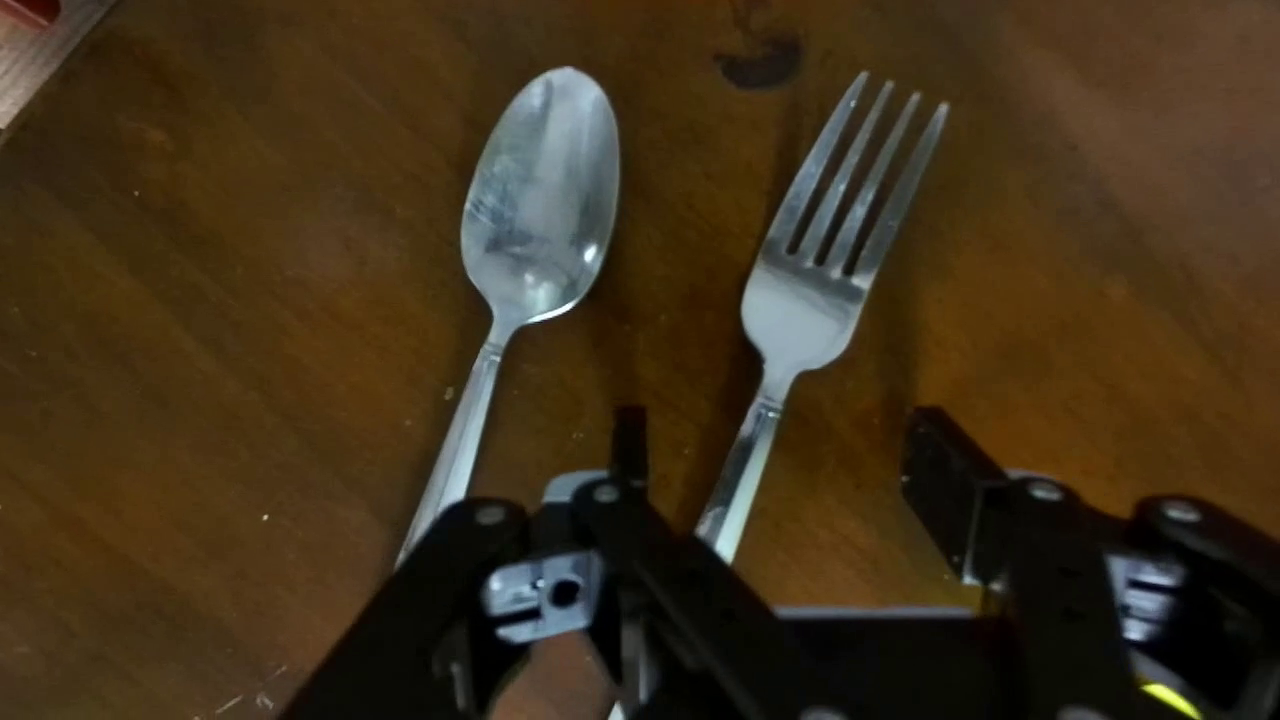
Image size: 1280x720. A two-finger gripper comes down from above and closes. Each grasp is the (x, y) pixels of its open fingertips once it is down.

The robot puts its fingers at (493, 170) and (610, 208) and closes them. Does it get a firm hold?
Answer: No

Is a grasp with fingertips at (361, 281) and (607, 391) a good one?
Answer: No

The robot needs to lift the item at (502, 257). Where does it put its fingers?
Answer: [[425, 188], [652, 267]]

